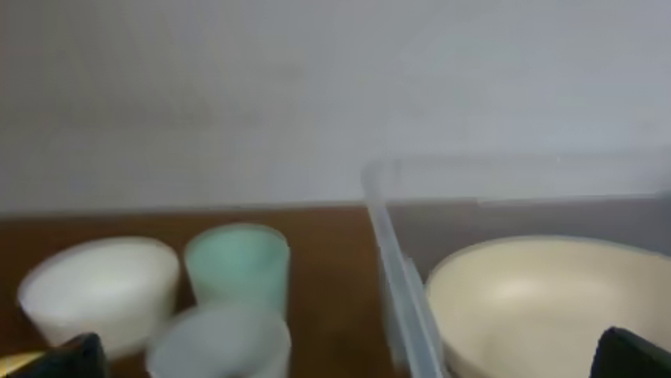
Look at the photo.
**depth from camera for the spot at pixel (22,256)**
57.0 cm

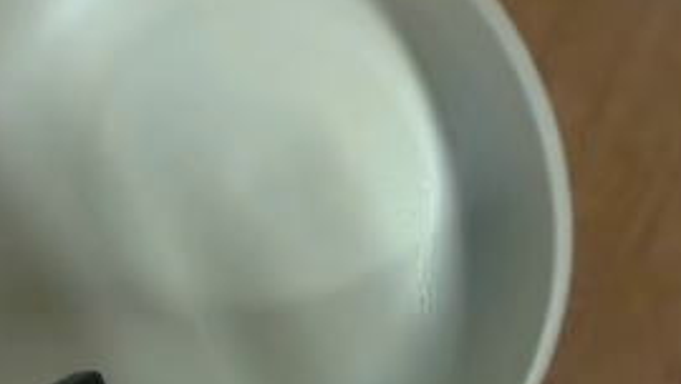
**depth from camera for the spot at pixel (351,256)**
27.2 cm

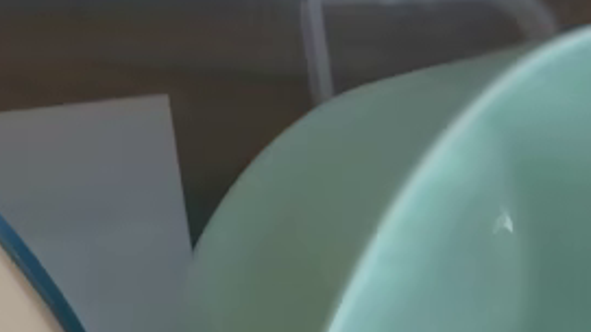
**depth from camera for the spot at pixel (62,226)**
16.5 cm

